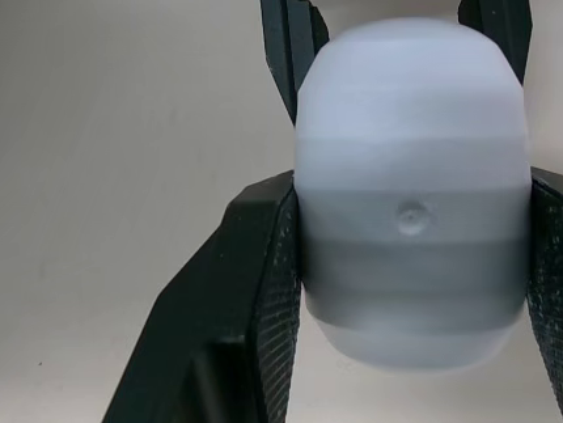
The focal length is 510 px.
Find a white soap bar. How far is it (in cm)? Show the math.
Pixel: (413, 172)
Opposite edges: (297, 193), (529, 193)
Span in pixels = 529 - 297 = 232 px
Actual span ≈ 3.8 cm
Distance from the camera = focal length * actual span / span in pixels = 510 * 3.8 / 232 = 8.4 cm
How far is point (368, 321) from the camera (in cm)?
8.5
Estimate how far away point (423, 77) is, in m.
0.081
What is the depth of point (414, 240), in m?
0.079
